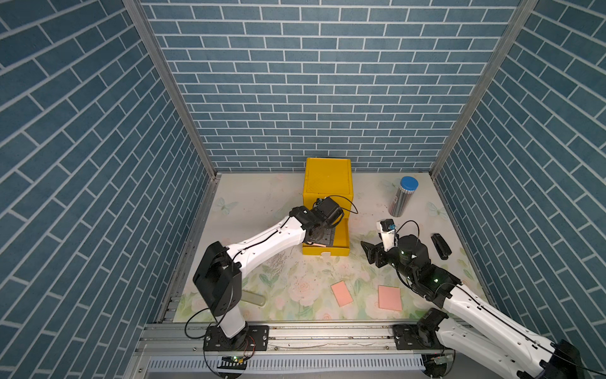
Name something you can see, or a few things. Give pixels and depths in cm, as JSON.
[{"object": "translucent green eraser block", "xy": [259, 300], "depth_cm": 80.0}, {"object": "black stapler", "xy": [443, 250], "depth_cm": 92.5}, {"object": "blue-capped striped cylinder", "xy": [400, 201], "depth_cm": 98.2}]
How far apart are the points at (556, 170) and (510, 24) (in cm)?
50.2
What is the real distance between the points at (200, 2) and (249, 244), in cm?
76.3
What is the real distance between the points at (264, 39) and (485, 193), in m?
1.00
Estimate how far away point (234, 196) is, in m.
1.13
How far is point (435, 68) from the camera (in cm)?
87.3
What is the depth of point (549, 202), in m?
0.66
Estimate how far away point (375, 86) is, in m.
0.92
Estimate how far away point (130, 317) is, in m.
0.71
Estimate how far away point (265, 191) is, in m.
1.16
